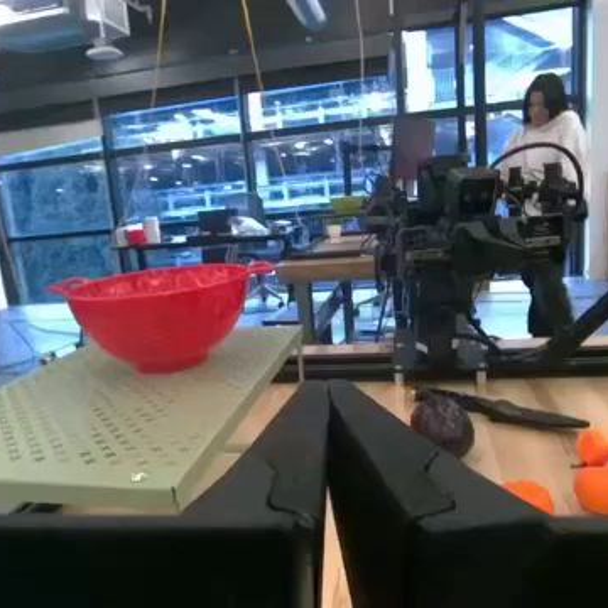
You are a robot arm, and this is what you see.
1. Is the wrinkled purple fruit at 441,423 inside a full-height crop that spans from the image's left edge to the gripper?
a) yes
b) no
b
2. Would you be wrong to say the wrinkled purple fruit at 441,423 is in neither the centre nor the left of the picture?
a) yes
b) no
b
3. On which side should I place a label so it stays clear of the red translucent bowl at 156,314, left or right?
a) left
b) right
b
